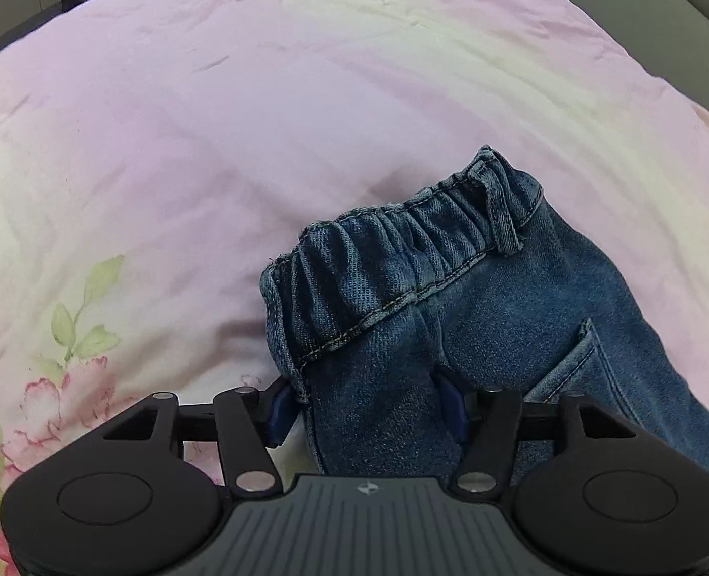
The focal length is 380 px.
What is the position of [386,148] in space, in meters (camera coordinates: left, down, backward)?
(-0.021, -0.094, -0.237)

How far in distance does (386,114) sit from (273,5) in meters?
0.19

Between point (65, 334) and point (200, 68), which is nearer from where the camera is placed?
point (65, 334)

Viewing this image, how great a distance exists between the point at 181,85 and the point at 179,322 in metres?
0.18

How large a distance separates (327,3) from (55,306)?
377 mm

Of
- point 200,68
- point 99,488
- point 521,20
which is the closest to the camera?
point 99,488

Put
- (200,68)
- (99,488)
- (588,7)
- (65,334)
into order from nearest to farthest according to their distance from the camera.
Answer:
(99,488)
(65,334)
(200,68)
(588,7)

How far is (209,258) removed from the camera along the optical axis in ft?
0.58

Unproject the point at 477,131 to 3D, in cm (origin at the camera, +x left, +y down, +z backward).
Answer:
(-9.8, -12.6, -26.8)

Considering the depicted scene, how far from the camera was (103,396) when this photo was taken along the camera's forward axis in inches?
5.50

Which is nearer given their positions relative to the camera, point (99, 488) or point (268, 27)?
point (99, 488)

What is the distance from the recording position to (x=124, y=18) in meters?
0.23

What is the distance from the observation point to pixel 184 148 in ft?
0.65

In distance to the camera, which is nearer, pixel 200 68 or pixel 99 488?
pixel 99 488

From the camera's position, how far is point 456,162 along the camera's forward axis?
249 millimetres

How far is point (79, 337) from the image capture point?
144mm

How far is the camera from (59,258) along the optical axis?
153mm

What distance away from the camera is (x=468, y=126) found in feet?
0.88

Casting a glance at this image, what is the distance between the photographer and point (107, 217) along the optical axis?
16.9cm

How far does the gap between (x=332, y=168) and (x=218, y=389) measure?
5.63 inches

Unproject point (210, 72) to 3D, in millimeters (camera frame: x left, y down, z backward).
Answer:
(110, -161, -230)

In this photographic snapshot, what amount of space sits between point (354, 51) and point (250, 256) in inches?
8.72

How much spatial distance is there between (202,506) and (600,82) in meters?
0.56
